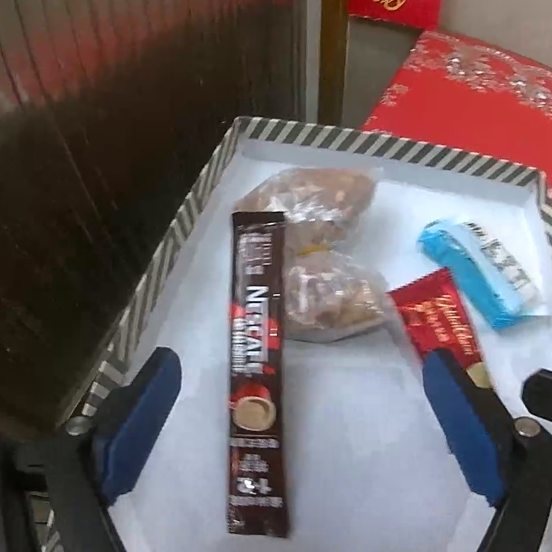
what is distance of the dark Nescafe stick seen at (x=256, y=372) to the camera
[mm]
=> 139 millimetres
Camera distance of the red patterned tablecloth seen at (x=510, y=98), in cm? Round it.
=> 36 centimetres
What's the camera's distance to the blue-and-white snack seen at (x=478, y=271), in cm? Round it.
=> 17 centimetres
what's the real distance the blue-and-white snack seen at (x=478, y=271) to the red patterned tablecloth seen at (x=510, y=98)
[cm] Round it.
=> 33 centimetres
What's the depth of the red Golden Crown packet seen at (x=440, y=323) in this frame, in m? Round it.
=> 0.15 metres
